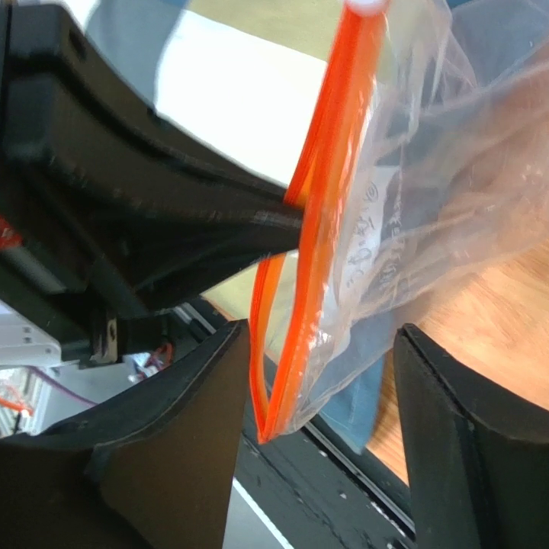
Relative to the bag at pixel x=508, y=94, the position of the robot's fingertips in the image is lower.
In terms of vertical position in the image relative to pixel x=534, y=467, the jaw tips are further up.
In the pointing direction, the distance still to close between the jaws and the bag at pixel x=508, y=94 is 21.7 centimeters.
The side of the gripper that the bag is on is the right.
